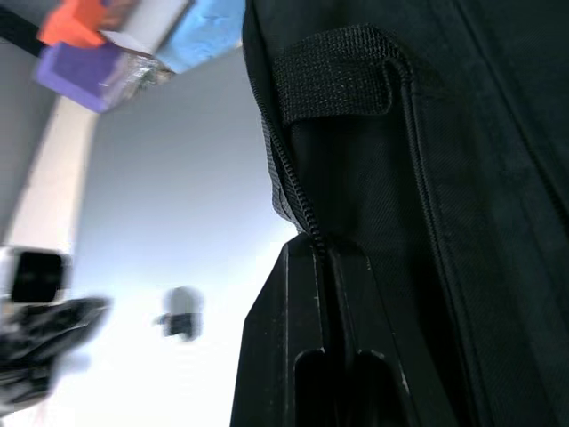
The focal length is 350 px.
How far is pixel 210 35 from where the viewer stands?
39.8 cm

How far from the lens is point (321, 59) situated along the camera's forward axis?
0.367 ft

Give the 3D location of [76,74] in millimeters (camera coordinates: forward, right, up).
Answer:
(481, -287, 191)

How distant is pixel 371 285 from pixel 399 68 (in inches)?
2.77

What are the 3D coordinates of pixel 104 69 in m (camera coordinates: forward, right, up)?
(0.508, -0.262, 0.208)

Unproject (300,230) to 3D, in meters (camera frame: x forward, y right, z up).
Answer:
(0.095, 0.005, -0.005)

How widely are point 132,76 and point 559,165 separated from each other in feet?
1.68

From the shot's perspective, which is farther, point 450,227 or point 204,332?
point 204,332

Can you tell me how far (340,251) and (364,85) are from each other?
0.194 feet

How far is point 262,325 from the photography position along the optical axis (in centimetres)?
6.2

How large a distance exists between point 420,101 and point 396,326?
0.07 meters

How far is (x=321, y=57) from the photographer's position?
0.367ft

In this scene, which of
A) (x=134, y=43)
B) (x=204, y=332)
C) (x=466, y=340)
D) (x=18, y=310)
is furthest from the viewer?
(x=134, y=43)

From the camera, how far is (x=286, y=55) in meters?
0.12

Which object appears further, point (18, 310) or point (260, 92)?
point (18, 310)

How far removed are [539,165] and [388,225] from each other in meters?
0.05

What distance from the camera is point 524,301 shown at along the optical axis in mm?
95

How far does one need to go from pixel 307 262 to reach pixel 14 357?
10.32 inches

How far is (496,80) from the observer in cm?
12.4

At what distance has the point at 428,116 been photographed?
0.10 m

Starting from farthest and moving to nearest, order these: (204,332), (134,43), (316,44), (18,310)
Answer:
(134,43)
(18,310)
(204,332)
(316,44)

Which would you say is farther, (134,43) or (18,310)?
(134,43)

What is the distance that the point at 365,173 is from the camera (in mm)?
112
